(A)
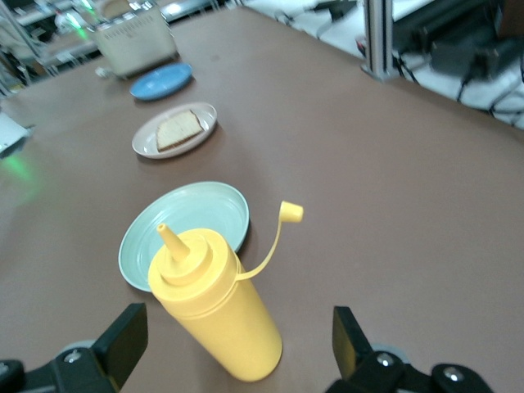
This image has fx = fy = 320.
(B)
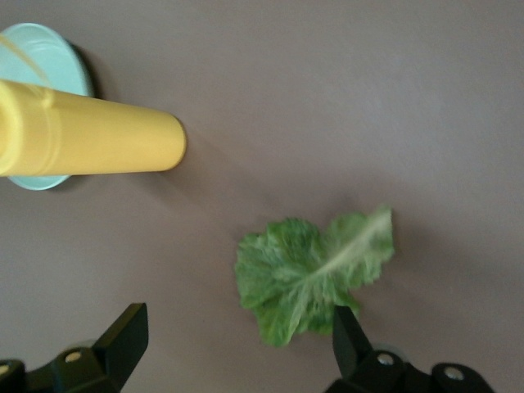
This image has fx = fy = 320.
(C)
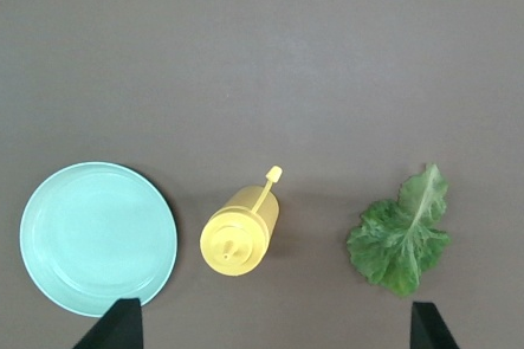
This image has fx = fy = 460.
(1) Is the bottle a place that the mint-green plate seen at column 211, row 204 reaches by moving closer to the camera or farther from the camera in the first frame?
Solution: closer
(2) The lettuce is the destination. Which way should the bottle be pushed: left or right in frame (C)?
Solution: right
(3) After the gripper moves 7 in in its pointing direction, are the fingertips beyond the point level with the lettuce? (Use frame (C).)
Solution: nope
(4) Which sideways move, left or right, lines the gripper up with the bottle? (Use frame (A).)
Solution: left
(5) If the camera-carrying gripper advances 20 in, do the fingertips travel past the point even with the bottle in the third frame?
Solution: yep
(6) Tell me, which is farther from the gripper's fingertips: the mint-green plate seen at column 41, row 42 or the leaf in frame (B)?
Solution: the mint-green plate
